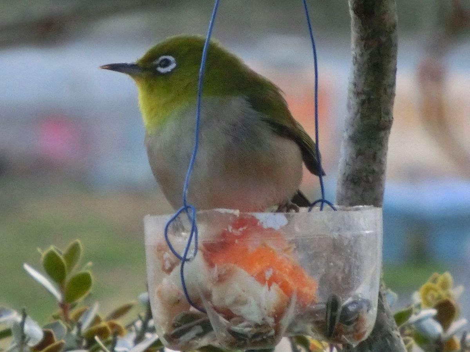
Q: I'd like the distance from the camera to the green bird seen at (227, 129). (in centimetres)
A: 28.8 centimetres
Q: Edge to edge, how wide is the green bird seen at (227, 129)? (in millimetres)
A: 44 millimetres
